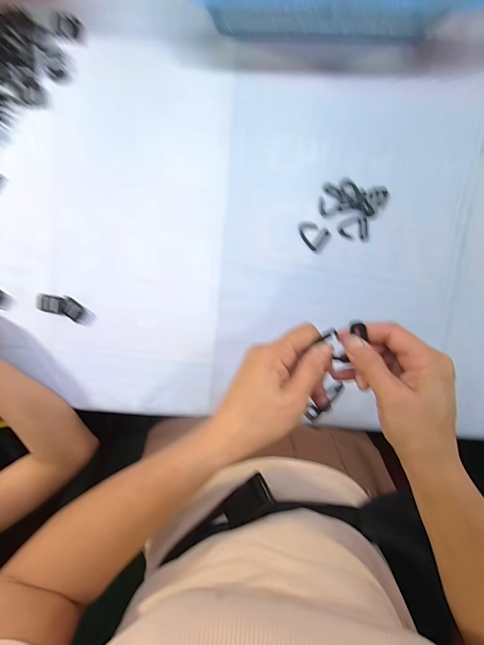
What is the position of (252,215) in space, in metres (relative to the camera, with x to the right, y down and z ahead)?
(0.016, -0.155, 0.454)

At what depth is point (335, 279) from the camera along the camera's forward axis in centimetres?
46.7

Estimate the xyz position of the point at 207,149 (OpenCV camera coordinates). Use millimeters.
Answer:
(-50, -248, 447)

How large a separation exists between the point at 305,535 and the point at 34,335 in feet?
1.44

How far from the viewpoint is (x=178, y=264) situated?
473 mm

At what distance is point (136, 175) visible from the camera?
456 mm

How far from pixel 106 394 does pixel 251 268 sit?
0.29 m

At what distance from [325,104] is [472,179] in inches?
9.12

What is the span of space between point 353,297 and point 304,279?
0.08m

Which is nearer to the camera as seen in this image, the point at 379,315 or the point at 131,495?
the point at 131,495

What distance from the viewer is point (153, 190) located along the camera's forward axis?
45.8cm

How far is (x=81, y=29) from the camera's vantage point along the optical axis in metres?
0.42

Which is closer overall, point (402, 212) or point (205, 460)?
point (205, 460)

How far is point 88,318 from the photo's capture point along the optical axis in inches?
18.50

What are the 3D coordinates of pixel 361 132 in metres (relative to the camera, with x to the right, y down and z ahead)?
(0.169, -0.268, 0.441)

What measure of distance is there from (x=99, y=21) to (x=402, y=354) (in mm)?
563

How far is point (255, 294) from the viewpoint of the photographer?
1.540 ft

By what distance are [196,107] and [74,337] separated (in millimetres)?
376

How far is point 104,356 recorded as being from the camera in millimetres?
481

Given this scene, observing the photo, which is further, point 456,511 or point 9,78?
point 9,78

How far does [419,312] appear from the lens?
474mm
